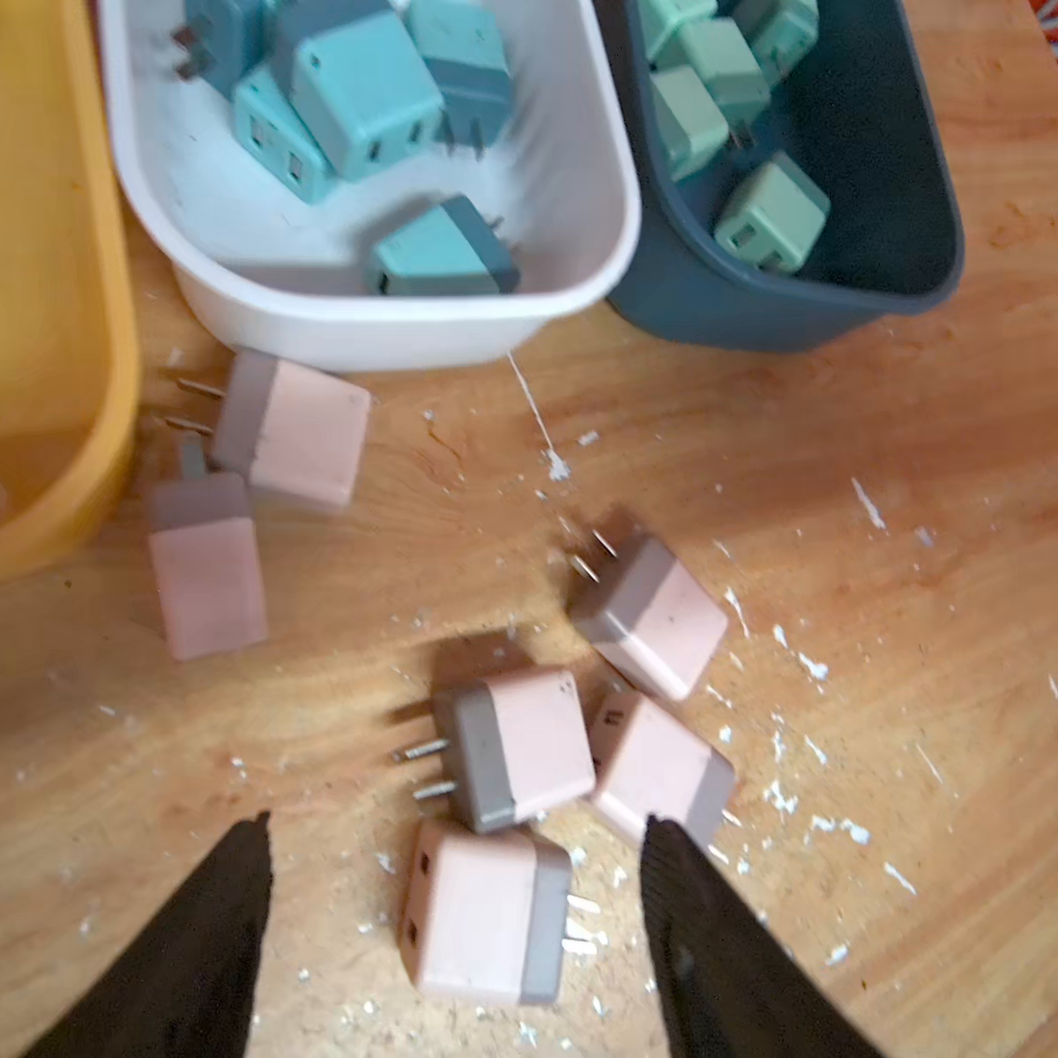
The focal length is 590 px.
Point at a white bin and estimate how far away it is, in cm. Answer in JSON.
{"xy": [265, 255], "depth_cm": 22.3}
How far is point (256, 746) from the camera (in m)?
0.189
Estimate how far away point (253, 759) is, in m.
0.189
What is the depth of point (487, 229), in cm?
22.6
